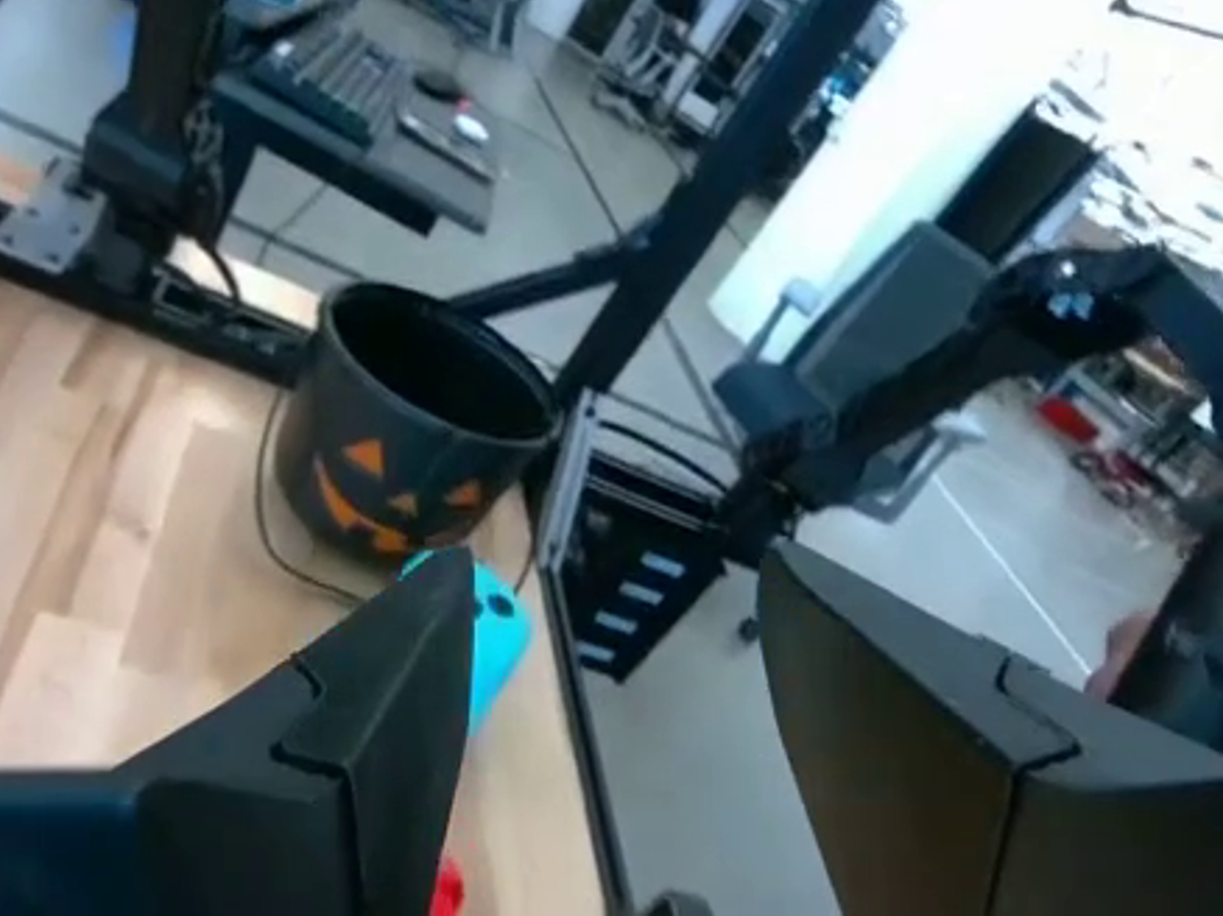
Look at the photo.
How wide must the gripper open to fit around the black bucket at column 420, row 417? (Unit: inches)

Roughly 5.8 inches

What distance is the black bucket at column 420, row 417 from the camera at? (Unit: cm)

Roughly 51.8 centimeters

